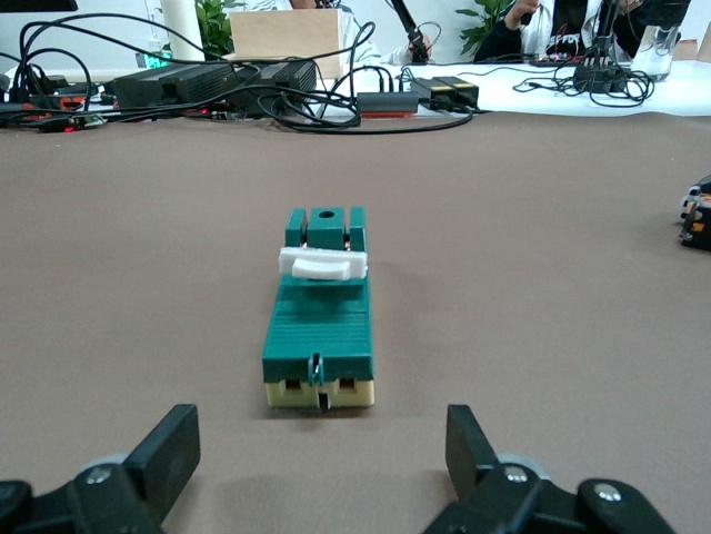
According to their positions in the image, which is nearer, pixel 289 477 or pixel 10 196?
pixel 289 477

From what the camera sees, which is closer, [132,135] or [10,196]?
[10,196]

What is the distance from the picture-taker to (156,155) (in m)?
0.496

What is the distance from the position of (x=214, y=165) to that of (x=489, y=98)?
1.689 feet

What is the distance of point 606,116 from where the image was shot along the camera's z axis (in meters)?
0.617

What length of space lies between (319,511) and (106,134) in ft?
2.036

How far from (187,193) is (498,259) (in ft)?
0.923

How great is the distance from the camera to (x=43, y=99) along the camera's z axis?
691 mm

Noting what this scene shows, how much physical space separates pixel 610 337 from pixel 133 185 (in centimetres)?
41.5

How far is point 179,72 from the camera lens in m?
0.718

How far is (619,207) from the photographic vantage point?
345 millimetres

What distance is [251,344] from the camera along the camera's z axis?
0.215m

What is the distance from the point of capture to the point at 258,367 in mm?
201

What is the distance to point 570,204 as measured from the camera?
352 mm

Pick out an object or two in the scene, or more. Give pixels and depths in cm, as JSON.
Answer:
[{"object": "load switch", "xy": [320, 319], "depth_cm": 18.3}]

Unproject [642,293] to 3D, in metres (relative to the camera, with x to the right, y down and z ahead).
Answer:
(0.162, 0.012, 0.243)

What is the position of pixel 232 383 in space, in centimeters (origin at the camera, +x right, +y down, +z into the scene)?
(-5.7, 5.0, 19.3)
